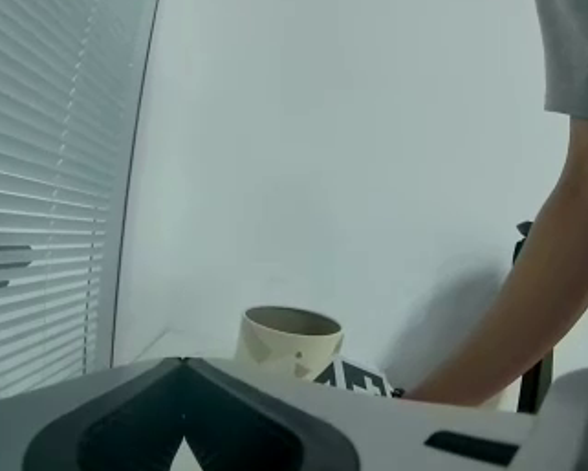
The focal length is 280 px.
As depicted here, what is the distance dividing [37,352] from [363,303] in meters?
0.792

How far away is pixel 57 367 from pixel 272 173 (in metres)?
0.659

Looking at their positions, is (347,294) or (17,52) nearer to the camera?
(17,52)

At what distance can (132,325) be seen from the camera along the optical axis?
53.0cm

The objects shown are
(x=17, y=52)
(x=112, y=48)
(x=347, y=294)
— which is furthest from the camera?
(x=347, y=294)

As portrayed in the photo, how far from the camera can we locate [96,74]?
0.336 m

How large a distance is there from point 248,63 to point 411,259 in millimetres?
726

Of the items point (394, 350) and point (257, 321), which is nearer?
point (257, 321)

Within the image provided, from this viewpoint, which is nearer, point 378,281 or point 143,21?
point 143,21

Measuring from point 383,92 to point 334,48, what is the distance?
0.189m

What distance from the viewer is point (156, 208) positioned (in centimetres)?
64.5

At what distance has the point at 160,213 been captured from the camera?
659 millimetres

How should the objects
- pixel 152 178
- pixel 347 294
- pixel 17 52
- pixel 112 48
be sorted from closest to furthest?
1. pixel 17 52
2. pixel 112 48
3. pixel 152 178
4. pixel 347 294

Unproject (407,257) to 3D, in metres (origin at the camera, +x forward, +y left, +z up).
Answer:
(0.845, -0.334, -0.064)

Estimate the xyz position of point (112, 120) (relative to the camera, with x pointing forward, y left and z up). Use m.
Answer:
(0.405, 0.320, 0.219)

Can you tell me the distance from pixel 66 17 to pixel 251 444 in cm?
51.8

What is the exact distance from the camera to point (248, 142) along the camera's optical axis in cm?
72.2

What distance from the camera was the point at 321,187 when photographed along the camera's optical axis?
77.3cm

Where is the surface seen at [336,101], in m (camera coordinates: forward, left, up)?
(0.758, -0.133, 0.368)

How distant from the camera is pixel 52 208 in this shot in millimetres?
287

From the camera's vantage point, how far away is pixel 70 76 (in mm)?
279

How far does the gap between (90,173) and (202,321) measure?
53.3cm

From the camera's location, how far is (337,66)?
2.458 ft
